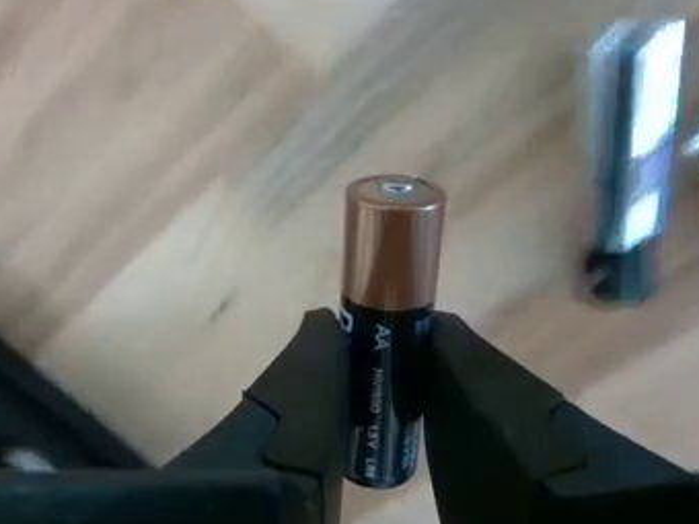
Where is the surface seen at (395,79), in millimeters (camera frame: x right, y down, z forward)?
(8, -33, 119)

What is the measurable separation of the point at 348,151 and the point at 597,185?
46 mm

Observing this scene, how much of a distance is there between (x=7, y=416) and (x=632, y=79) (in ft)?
0.482

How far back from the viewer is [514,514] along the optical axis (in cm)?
6.5

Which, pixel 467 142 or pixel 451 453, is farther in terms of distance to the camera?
pixel 467 142

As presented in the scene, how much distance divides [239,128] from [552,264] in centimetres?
6.7

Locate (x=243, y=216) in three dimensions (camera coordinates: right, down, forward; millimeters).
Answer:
(-22, -9, 136)

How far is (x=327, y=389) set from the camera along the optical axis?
0.256 ft

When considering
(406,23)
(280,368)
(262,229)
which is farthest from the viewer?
(262,229)

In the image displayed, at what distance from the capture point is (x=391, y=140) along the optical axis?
125 millimetres

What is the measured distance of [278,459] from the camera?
0.063 metres

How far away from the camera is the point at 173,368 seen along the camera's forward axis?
0.519 feet

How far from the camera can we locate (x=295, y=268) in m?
0.140

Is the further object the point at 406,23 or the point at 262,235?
the point at 262,235

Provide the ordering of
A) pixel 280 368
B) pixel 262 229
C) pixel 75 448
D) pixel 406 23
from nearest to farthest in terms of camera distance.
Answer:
pixel 280 368
pixel 406 23
pixel 262 229
pixel 75 448

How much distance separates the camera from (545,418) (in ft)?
0.236

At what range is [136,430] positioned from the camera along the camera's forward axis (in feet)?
0.554

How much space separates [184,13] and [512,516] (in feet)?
0.325

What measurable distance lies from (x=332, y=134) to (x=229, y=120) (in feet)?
0.066

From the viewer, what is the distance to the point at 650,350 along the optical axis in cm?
13.8

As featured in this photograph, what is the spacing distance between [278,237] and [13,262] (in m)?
0.064

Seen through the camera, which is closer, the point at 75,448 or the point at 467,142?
the point at 467,142

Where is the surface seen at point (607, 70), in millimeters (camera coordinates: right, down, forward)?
(42, -32, 110)
